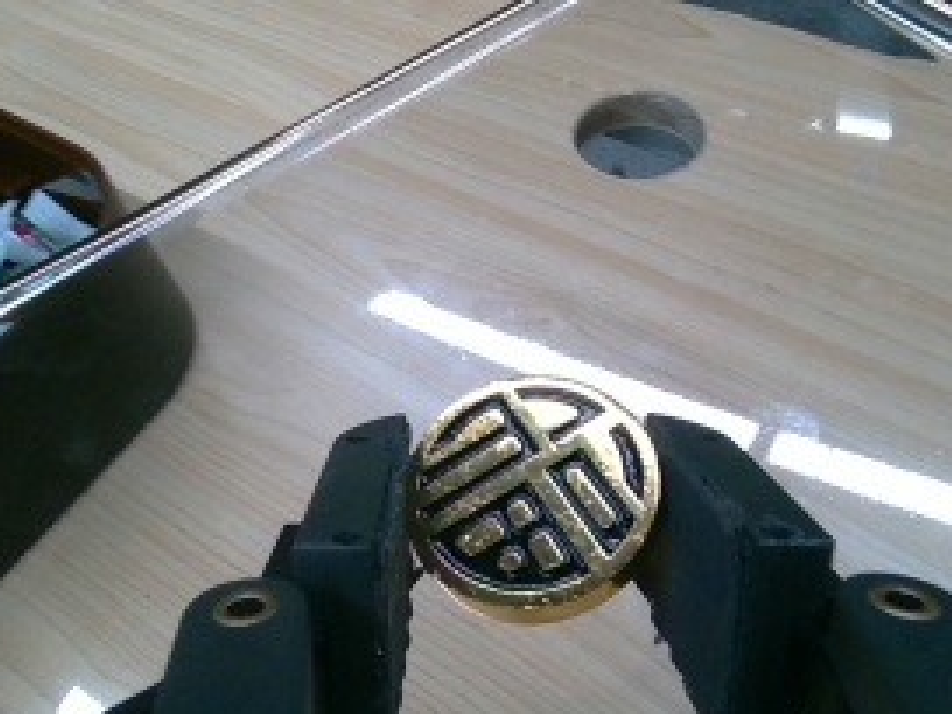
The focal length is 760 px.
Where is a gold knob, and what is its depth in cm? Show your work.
Position in the image: (530, 484)
Opposite edges: (473, 608), (583, 389)
Apparent span = √((583 - 473)² + (608 - 389)²) = 245 px
Physical span ≈ 3.1 cm
Depth = focal length · physical span / apparent span = 760 · 3.1 / 245 = 9.6 cm
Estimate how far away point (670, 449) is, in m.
0.090
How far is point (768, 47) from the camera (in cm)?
31.2
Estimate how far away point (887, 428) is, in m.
0.222
